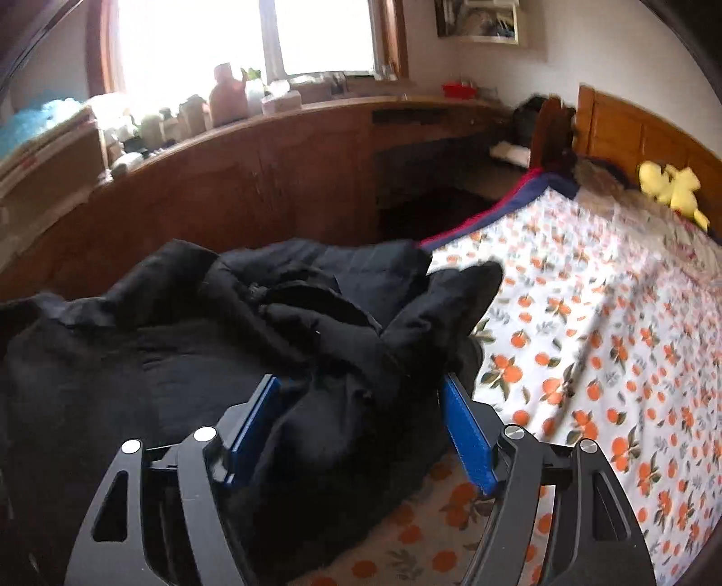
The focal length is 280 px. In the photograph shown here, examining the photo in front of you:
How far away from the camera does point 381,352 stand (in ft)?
0.38

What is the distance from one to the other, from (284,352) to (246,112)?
99.9 cm

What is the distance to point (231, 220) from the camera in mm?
696

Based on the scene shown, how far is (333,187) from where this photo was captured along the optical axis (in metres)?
0.86

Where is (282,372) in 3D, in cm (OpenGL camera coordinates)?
(-4.2, -3.5, -13.9)

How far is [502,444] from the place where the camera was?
0.07 metres

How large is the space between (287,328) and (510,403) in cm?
23.3

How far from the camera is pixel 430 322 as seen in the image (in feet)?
0.39

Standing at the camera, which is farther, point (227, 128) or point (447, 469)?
point (227, 128)

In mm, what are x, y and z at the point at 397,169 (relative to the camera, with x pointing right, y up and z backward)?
(144, 553, -1021)

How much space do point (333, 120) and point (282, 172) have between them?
23.7 centimetres

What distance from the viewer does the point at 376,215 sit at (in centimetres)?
104.6

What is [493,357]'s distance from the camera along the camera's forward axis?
294 mm

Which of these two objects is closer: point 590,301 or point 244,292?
point 244,292

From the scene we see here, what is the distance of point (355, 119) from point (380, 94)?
0.63m

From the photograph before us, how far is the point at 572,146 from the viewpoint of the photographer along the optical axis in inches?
39.78

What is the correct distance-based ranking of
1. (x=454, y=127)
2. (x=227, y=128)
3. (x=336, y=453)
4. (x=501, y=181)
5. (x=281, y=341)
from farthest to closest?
(x=454, y=127) > (x=501, y=181) > (x=227, y=128) > (x=281, y=341) > (x=336, y=453)
